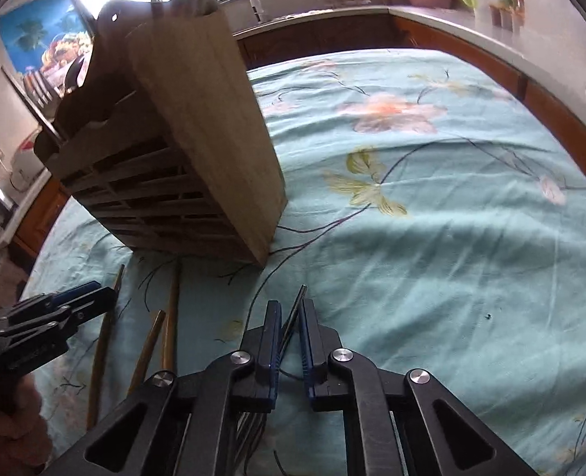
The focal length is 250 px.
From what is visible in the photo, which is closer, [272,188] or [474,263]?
[474,263]

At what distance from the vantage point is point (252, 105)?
12.0cm

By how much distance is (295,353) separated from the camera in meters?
0.113

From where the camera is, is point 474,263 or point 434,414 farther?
point 474,263

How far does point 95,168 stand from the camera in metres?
0.102

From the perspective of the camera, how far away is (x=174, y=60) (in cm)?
6.6

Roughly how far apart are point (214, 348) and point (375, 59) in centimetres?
44.1

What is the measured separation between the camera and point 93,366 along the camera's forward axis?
12.8 cm

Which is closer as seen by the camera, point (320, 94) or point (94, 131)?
point (94, 131)

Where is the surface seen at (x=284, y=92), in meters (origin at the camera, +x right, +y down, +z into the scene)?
(-0.010, -0.193, 0.295)

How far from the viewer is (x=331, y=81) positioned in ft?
0.940

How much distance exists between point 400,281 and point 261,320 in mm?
75

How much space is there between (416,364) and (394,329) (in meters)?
0.021

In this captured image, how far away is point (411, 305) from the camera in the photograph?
0.111m

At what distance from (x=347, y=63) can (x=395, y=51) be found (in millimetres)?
120

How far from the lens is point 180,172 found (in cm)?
9.3

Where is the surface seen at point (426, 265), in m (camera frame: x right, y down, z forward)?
(0.070, 0.014, 0.120)

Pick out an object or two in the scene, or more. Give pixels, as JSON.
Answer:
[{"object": "metal fork", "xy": [295, 310]}]
